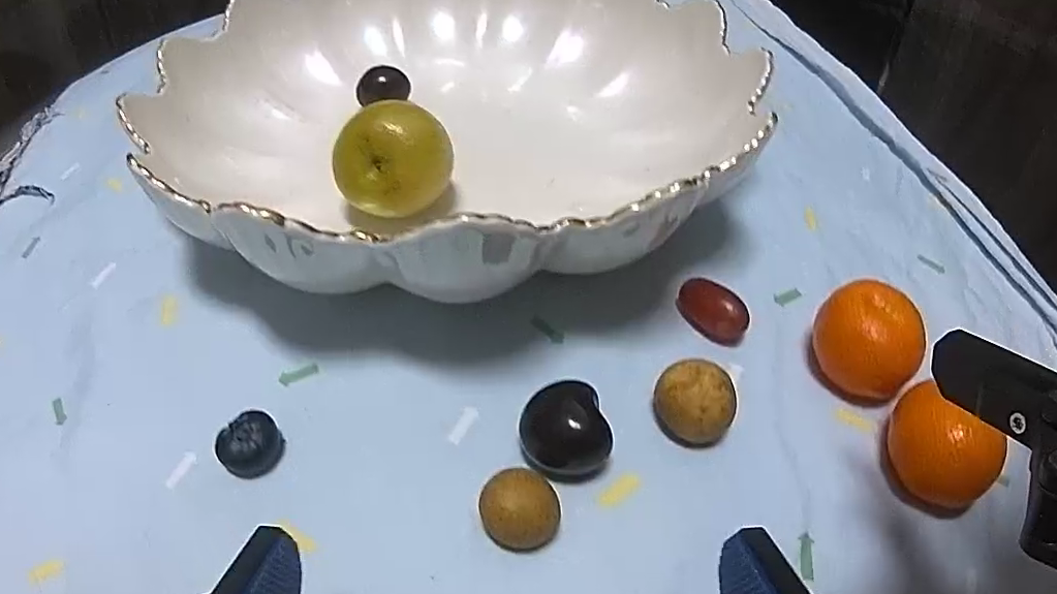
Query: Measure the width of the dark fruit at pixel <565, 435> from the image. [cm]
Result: 2.6 cm.
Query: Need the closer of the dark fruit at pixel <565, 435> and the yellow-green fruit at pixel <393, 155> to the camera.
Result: The dark fruit.
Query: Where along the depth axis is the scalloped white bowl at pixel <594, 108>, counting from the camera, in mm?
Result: 311 mm.
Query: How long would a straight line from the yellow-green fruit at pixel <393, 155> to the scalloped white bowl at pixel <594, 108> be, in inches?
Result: 5.5 in.
